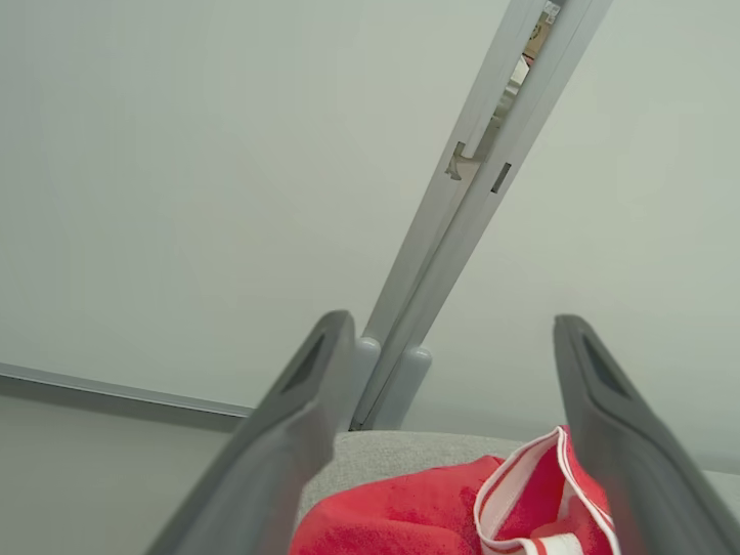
Seen from the camera, of point column 273, row 334 and point column 414, row 94 the further one is point column 273, row 334.
Of point column 89, row 347 and point column 293, row 68, the lower depth value goes to point column 293, row 68.
The vector from point column 273, row 334 to point column 293, row 68 has a length of 280 mm.
In camera coordinates, point column 225, row 132 has a depth of 444 mm.
Between point column 82, row 494 and point column 236, row 193, the one that comes first in depth is point column 236, row 193.
